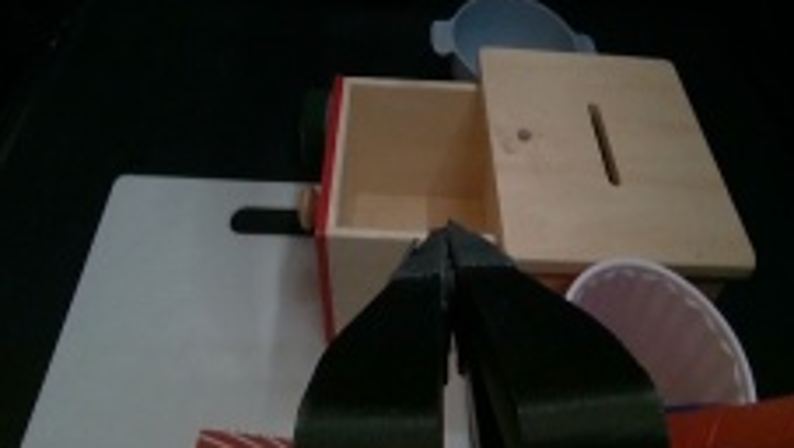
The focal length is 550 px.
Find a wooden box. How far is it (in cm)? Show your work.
Position in the image: (568, 162)
Endpoints: (319, 204), (711, 158)
Span in pixels = √((711 − 319)² + (204 − 158)²) = 395 px
Physical span ≈ 27.8 cm
Depth = focal length × physical span ÷ span in pixels = 550 × 27.8 ÷ 395 = 38.7 cm
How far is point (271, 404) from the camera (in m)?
0.379
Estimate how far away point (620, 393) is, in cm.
7.4
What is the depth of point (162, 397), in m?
0.375
